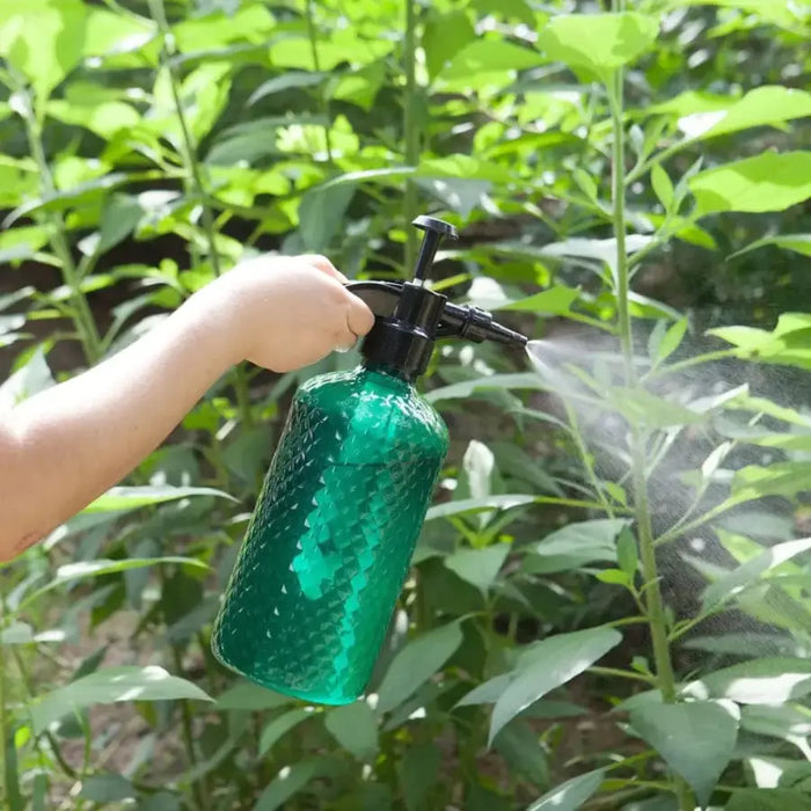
The nearer to the camera, of point (x=81, y=445) and the green leaf located at (x=107, y=568), is point (x=81, y=445).
The nearer to the camera, of the green plastic bottle located at (x=344, y=502) and point (x=776, y=526), is the green plastic bottle located at (x=344, y=502).
Seen from the camera, point (x=227, y=308) lies at a depth of 0.95 meters.
